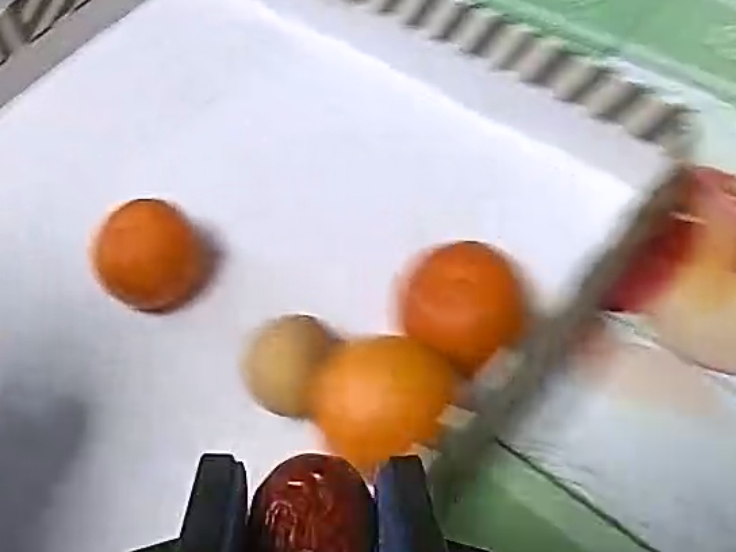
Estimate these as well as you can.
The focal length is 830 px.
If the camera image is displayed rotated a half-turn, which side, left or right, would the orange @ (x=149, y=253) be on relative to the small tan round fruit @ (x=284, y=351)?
right
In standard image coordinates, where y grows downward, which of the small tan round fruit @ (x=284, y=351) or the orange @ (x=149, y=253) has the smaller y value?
the orange
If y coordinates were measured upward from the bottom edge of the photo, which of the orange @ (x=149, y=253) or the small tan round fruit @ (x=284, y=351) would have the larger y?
the orange
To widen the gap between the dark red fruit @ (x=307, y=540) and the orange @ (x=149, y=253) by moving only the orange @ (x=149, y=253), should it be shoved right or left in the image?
left
